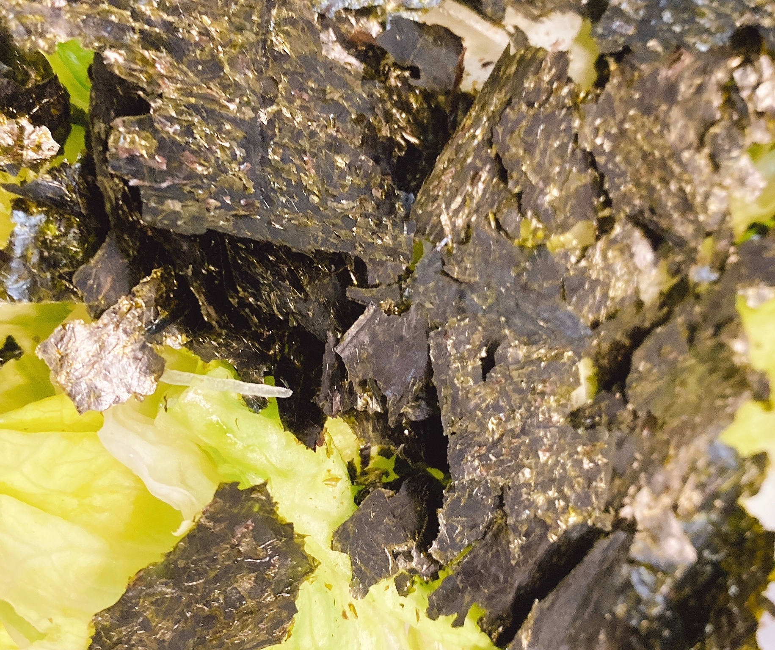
[request] How about the chopped seaweed fragment at pixel x=111, y=348, does it exceed 3 cm across?
[reply] no
[request] Grasp planning: width of the thin white shredded strip?
[reply] 0.2 cm
[request] From the image, estimate how long the chopped seaweed fragment at pixel x=111, y=348 really is.
[reply] 1.9 cm
[request] Length of the thin white shredded strip (longest side)?
[reply] 1.8 cm
